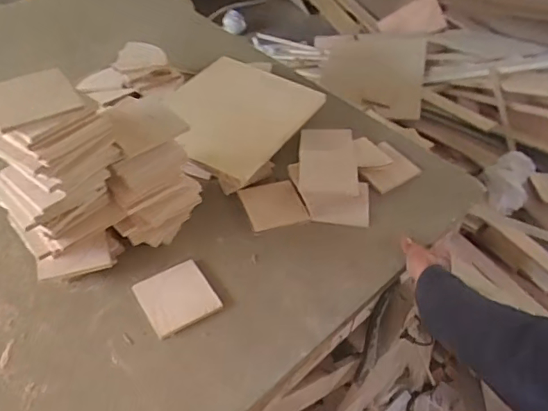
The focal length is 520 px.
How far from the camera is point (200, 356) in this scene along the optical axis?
716mm

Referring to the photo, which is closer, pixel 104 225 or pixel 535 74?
pixel 104 225

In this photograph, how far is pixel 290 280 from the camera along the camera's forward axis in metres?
0.80

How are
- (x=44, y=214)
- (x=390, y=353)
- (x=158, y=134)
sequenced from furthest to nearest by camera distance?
(x=390, y=353) > (x=158, y=134) > (x=44, y=214)

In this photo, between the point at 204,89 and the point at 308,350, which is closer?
the point at 308,350

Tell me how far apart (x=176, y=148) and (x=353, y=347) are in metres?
0.74

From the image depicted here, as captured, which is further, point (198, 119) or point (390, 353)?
point (390, 353)

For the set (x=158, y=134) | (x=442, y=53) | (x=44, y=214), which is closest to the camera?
(x=44, y=214)

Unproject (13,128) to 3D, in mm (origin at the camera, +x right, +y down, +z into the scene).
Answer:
(-308, -92, 618)

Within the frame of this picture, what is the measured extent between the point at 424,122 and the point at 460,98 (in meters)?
0.13

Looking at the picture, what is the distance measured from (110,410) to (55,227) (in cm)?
24.1

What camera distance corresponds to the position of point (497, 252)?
1.36 meters

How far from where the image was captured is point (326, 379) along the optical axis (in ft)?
3.84

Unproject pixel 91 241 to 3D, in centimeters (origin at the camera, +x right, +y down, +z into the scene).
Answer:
(-26.7, 5.2, 76.3)

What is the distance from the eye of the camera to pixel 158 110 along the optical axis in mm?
797

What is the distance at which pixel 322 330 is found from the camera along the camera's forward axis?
0.75 meters

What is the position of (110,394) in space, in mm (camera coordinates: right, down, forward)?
(-209, 241, 665)

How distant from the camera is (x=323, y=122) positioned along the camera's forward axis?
1006 millimetres

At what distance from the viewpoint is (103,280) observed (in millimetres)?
780

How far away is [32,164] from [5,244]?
26.5 cm

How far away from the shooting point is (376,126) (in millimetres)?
1028

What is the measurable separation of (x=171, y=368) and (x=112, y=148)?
30.6cm

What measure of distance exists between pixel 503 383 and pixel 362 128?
58.2 centimetres
